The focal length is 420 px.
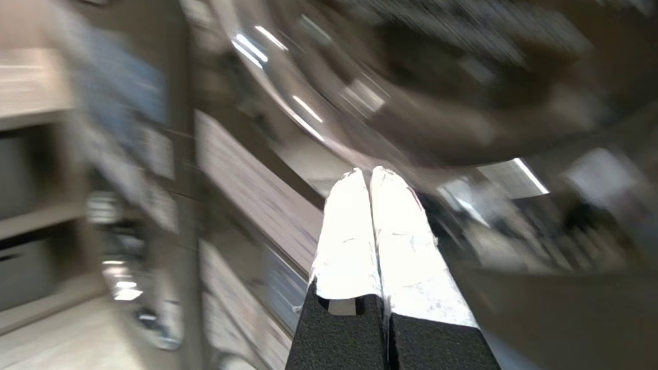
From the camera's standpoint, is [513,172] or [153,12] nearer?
[513,172]

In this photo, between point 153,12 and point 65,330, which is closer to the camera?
point 153,12

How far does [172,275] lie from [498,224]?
0.81 m

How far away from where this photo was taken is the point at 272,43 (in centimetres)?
39.9

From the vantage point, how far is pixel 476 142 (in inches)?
11.44

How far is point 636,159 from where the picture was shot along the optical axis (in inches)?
9.31

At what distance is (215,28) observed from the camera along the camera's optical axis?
462mm

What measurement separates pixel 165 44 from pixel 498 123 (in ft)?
1.63

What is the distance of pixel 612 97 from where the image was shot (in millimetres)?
237

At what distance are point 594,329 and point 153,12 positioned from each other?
625mm

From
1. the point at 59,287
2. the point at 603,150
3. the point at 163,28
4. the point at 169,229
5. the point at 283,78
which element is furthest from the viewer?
the point at 59,287

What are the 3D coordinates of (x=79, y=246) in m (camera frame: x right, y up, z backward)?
(-0.999, -0.247, -1.697)

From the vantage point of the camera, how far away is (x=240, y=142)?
0.51 metres

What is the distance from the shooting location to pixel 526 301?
1.007 feet

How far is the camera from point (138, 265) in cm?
109.1

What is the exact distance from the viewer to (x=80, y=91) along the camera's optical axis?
2.952 ft

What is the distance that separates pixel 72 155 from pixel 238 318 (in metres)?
0.78

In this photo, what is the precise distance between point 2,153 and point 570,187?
155.6 cm

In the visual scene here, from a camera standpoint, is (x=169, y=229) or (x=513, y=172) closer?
(x=513, y=172)

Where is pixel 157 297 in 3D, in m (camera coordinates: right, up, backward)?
(-0.440, -0.288, -1.080)

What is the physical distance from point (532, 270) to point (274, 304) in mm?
372

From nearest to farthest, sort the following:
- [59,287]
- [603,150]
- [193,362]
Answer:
1. [603,150]
2. [193,362]
3. [59,287]

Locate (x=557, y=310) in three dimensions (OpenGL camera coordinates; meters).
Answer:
(0.160, -0.088, -0.293)
